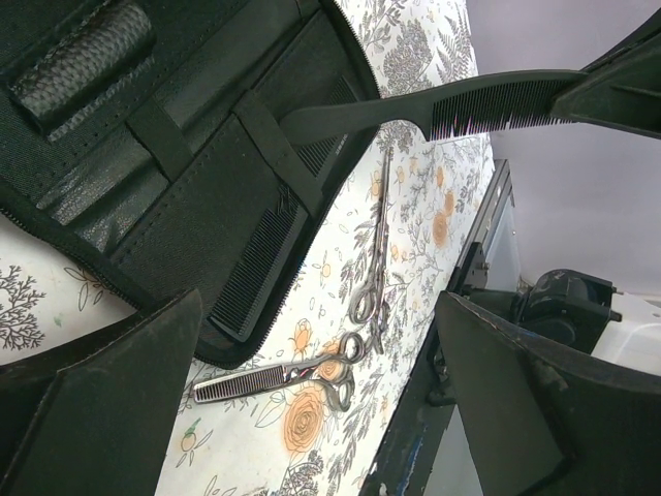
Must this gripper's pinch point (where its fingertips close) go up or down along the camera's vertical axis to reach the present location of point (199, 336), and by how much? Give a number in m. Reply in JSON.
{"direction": "down", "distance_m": 0.021}

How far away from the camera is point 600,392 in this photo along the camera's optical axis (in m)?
0.063

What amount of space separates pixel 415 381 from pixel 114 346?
35.8 centimetres

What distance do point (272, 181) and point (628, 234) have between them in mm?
652

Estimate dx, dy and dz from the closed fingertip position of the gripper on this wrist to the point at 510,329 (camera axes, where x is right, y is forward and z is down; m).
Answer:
(0.050, -0.045, 0.002)

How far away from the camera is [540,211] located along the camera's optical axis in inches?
26.61

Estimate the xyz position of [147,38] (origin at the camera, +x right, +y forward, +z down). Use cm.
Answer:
(-6.3, 14.3, -7.6)

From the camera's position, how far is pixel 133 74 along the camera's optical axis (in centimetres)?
14.9

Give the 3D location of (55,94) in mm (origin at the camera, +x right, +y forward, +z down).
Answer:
(-82, 123, -48)

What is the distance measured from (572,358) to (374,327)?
0.799 ft

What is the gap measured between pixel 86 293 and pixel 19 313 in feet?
0.072

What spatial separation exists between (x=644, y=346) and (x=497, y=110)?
0.281m

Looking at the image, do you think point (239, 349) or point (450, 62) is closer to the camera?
point (239, 349)

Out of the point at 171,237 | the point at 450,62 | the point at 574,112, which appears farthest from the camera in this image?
the point at 450,62

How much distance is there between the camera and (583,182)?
0.608 m

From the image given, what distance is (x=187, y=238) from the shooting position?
0.588 feet

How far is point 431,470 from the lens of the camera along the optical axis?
1.425 feet

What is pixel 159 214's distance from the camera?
0.169 m

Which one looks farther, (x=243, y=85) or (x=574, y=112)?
(x=574, y=112)

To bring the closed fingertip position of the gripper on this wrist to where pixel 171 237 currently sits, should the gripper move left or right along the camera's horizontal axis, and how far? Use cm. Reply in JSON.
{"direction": "left", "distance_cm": 6.3}

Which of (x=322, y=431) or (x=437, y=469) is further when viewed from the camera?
(x=437, y=469)

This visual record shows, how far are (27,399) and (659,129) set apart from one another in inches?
13.26

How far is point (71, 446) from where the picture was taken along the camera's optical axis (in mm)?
74

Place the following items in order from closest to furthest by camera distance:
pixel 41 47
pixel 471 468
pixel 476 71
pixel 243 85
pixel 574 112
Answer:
pixel 41 47
pixel 243 85
pixel 574 112
pixel 476 71
pixel 471 468

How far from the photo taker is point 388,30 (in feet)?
1.097

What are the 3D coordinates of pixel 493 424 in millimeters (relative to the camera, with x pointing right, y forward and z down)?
(43, 102, 44)

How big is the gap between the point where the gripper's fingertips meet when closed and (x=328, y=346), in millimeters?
139
